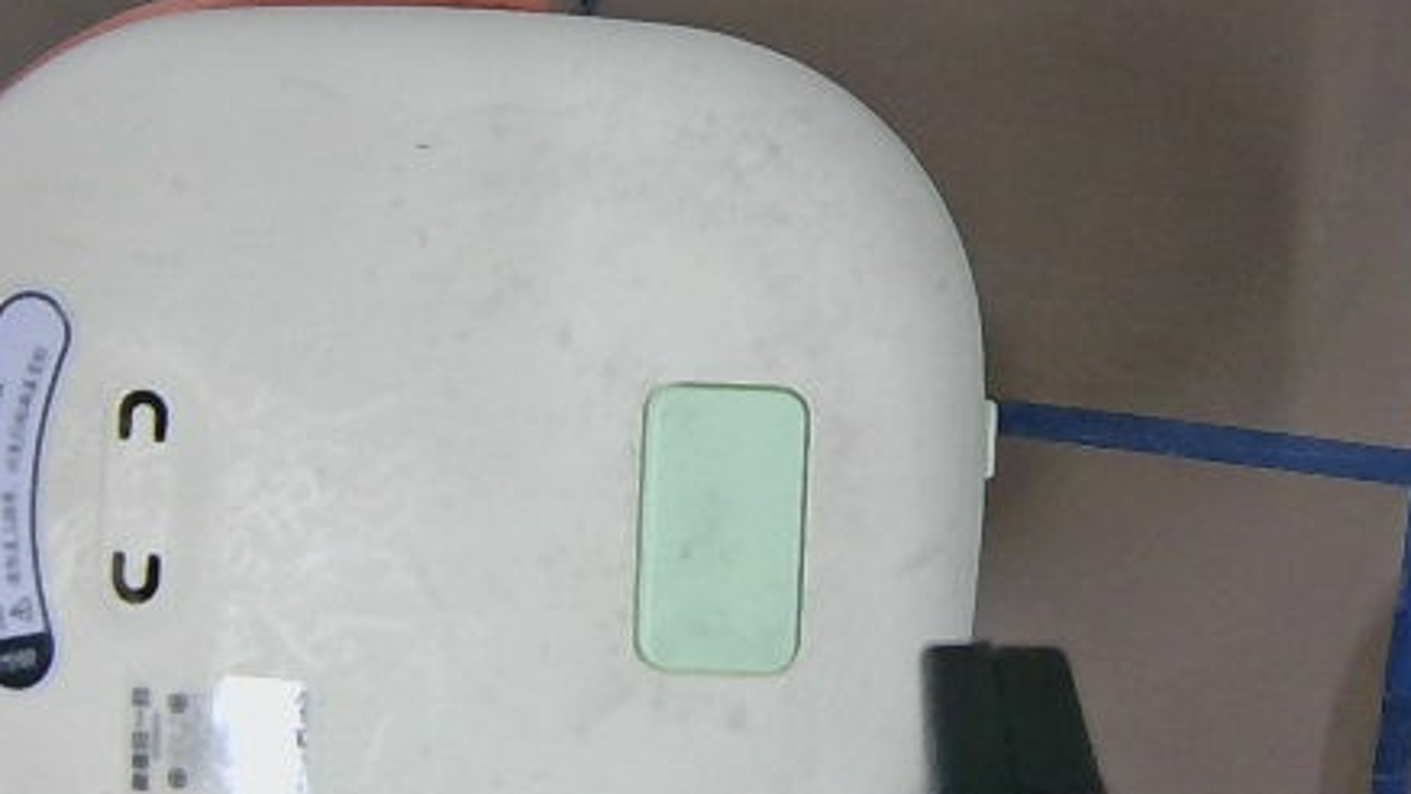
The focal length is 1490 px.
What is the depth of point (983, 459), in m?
0.255
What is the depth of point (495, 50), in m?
0.243
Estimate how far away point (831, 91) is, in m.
0.255
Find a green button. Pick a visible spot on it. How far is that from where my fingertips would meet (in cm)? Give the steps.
Where the fingertips would meet: pixel (995, 747), depth ≈ 16.0 cm
Green button: pixel (728, 447), depth ≈ 23.3 cm
Forward = object depth - fingertip depth = 23.3 - 16.0 = 7.3 cm
Right of the fingertips ≈ -3.7 cm
Down from the fingertips ≈ -1.9 cm
Total distance = √(forward² + right² + down²) = √(7.3² + (-3.7)² + (-1.9)²) = 8.4 cm
